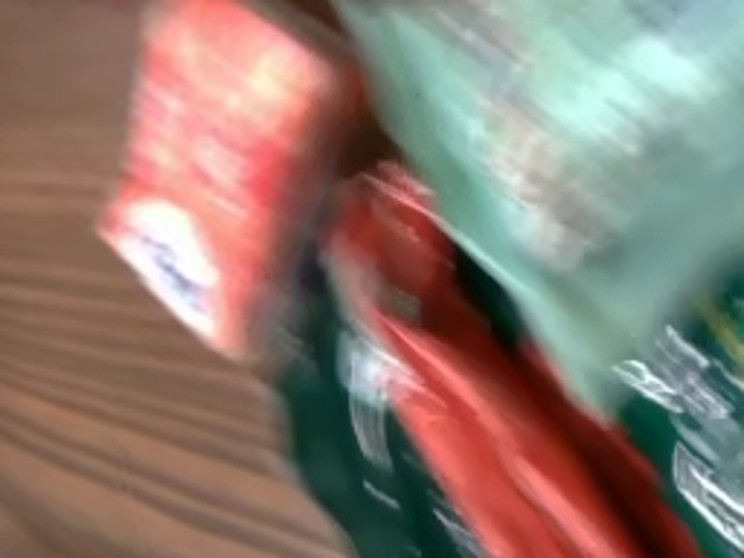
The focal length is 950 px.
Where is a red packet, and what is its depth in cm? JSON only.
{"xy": [242, 88], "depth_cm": 20.0}
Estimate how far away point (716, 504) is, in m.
0.164
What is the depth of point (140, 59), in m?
0.262
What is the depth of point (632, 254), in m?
0.148
